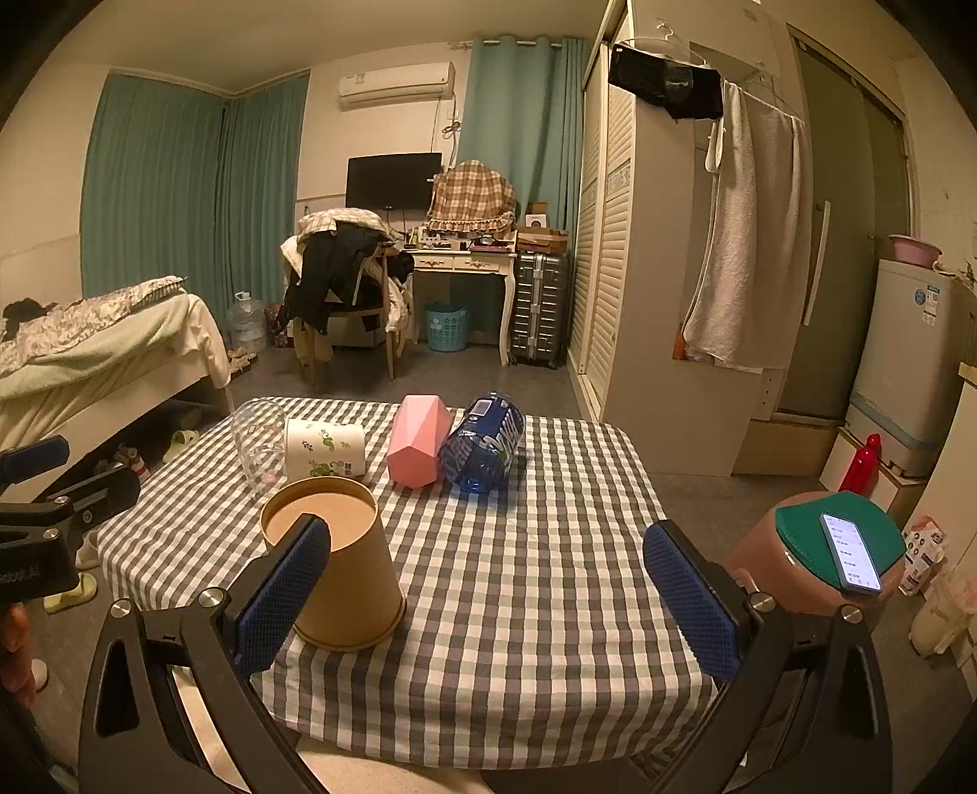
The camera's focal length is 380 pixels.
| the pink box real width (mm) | 52 |
